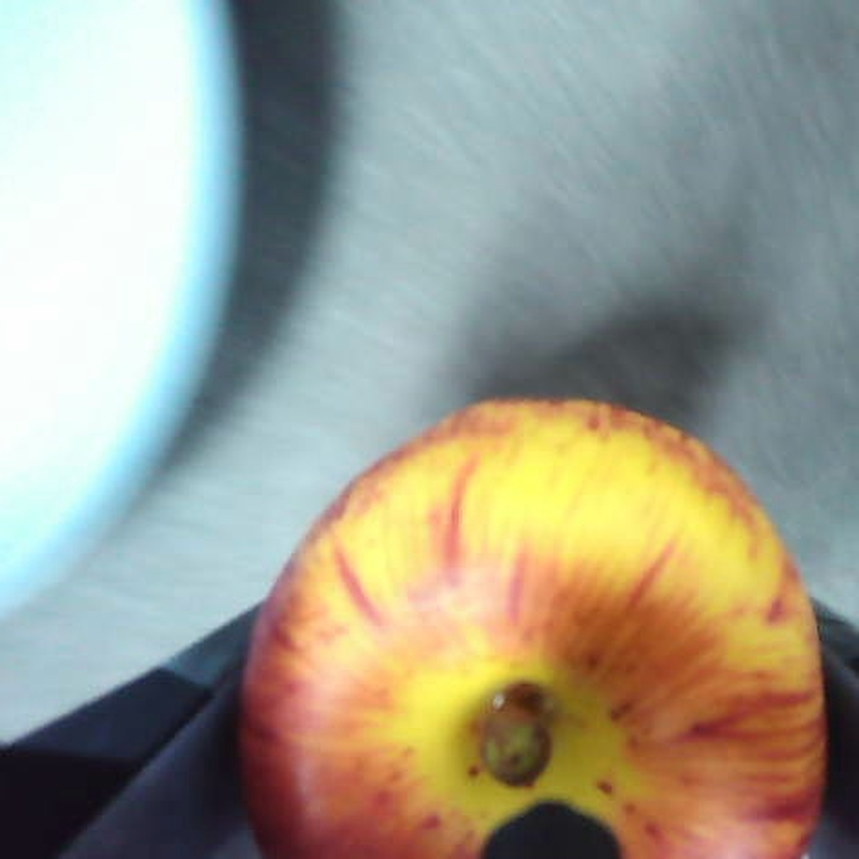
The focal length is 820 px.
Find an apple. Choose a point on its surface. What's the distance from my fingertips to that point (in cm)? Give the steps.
Where the fingertips would meet: at (537, 592), depth ~ 13.4 cm
Apple: at (546, 605), depth ~ 8.0 cm
Forward = object depth - fingertip depth = 8.0 - 13.4 = -5.4 cm
Right of the fingertips ~ 0.1 cm
Down from the fingertips ~ -0.9 cm
Distance = sqrt(forward**2 + right**2 + down**2) = sqrt((-5.4)**2 + 0.1**2 + (-0.9)**2) = 5.5 cm
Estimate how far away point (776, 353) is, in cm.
15.5
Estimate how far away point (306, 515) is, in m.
0.166
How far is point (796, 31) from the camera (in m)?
0.144
